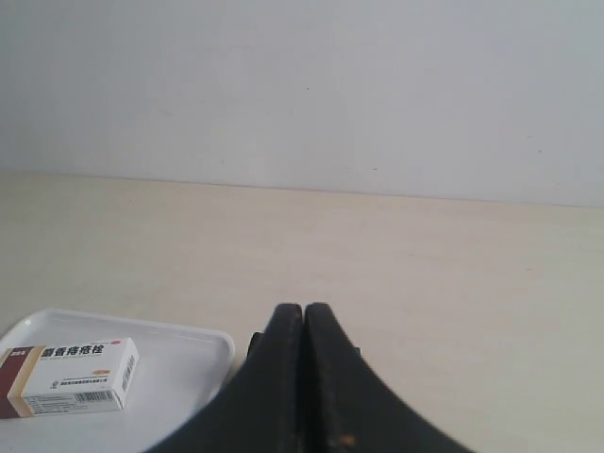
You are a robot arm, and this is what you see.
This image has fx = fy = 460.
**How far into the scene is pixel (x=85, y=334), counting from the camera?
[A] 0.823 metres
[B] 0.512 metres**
B

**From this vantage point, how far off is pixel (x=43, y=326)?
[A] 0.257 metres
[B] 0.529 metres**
B

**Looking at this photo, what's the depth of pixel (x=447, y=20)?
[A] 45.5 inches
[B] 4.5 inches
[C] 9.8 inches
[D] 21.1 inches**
D

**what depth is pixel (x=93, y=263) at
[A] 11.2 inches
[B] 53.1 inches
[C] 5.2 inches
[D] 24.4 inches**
D

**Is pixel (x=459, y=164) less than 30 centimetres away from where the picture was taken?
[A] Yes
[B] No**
B

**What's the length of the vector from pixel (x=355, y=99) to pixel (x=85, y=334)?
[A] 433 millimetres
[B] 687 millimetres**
A

